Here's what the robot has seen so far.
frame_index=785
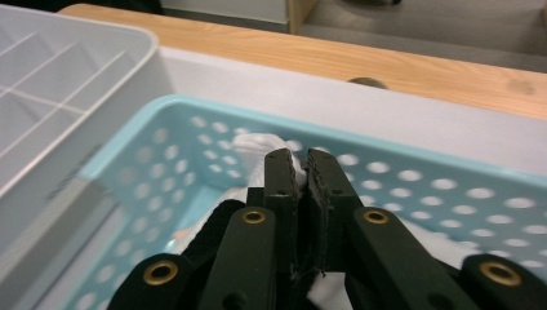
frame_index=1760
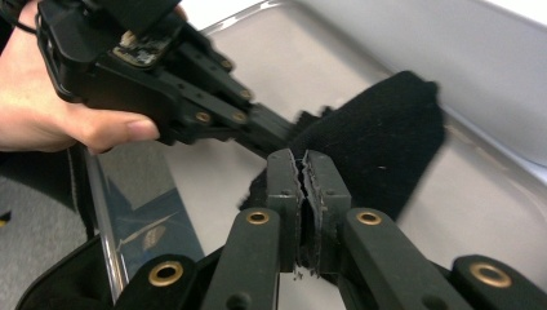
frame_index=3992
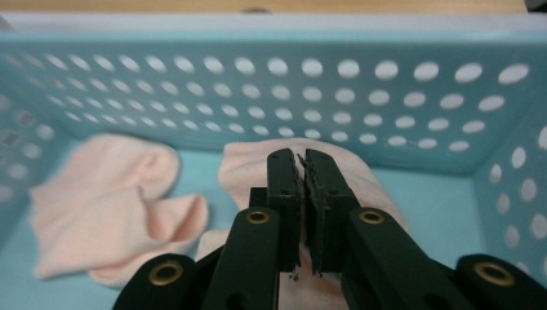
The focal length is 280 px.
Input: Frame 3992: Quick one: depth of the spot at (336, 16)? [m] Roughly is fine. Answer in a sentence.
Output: I'd say 0.25 m.
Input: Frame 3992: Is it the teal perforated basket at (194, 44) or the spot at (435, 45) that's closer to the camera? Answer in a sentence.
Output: The spot at (435, 45) sits closer.
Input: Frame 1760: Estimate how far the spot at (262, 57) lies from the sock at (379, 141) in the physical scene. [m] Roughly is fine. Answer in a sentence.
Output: That's roughly 0.18 m.
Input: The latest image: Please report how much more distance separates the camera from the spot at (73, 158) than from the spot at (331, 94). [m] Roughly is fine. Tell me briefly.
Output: 0.06 m farther.
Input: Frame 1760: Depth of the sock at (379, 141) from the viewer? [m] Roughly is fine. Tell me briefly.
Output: 0.10 m or so.
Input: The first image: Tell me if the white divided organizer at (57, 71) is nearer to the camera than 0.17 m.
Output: Nope.
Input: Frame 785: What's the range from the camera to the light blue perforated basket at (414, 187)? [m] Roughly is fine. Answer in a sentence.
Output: It's about 0.14 m away.
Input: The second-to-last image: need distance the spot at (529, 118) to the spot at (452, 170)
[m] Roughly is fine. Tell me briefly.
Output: approx 0.04 m
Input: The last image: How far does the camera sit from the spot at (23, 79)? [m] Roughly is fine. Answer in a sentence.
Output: That's 0.16 m.
